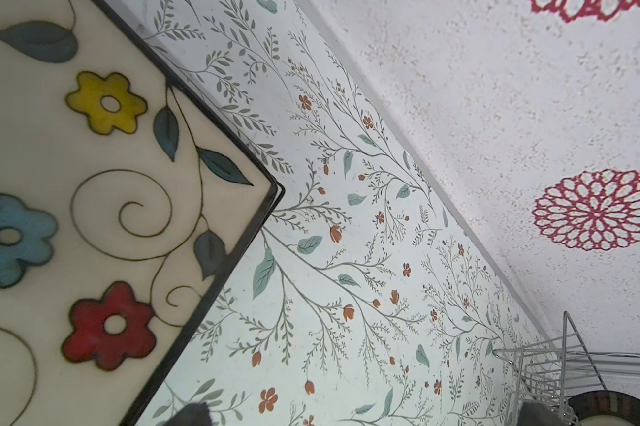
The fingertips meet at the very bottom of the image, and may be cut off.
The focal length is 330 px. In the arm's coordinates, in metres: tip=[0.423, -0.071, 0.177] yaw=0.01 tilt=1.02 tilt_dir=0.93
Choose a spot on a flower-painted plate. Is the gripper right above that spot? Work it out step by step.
Flower-painted plate: at (22, 196)
Spot straight below the gripper: (169, 376)
Gap right in the picture ≈ -0.083 m
Gap up in the picture ≈ 0.083 m
Picture right, in the arm's axes = (cos(yaw), sin(yaw)) = (cos(0.01), sin(0.01)) = (1.000, 0.010)
Picture up, in the arm's axes = (-sin(yaw), cos(yaw)) = (-0.010, 1.000)
Move = gap right * picture right + gap up * picture up = -0.083 * (1.000, 0.010) + 0.083 * (-0.010, 1.000) = (-0.084, 0.082) m
New position = tip + move = (0.423, -0.071) + (-0.084, 0.082) = (0.339, 0.011) m
Distance to move = sqrt((-0.084)^2 + 0.082^2) = 0.117 m
Lined up (within 0.02 m)? 0.117 >= 0.02, so no
